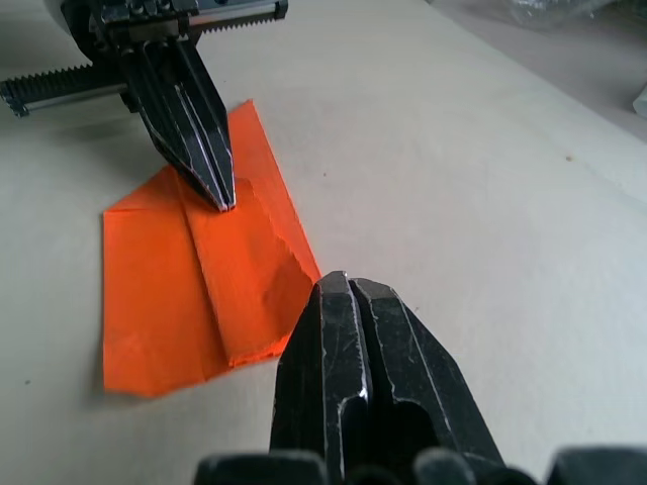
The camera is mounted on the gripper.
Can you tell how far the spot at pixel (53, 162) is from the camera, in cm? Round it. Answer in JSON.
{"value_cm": 17}

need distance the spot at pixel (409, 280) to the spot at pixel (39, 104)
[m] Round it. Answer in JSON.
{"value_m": 0.16}

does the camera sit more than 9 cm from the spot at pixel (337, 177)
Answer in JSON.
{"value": true}

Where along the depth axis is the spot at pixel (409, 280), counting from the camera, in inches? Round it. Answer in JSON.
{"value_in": 6}

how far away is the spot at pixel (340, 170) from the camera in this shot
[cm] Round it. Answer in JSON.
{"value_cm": 18}

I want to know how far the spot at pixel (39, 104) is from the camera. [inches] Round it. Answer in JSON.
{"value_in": 6}

